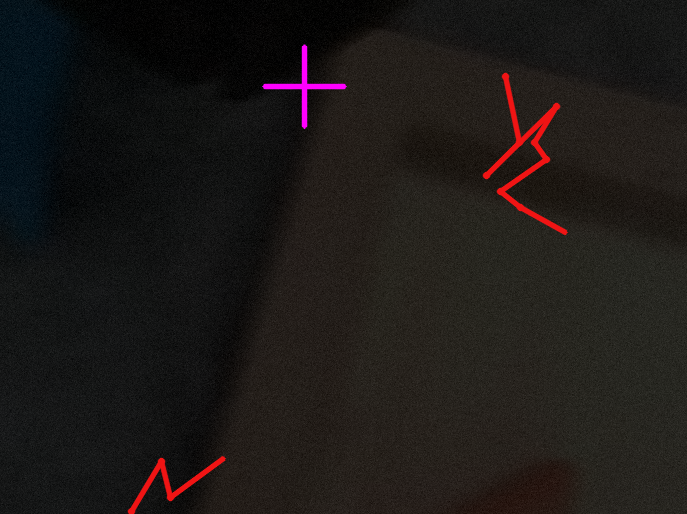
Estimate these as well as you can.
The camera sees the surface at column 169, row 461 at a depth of 127 mm.
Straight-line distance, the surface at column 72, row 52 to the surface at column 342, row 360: 46 mm.
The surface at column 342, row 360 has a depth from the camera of 127 mm.
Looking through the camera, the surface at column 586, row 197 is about 131 mm away.
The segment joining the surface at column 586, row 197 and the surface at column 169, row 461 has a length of 54 mm.
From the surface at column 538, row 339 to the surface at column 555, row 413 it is 8 mm.
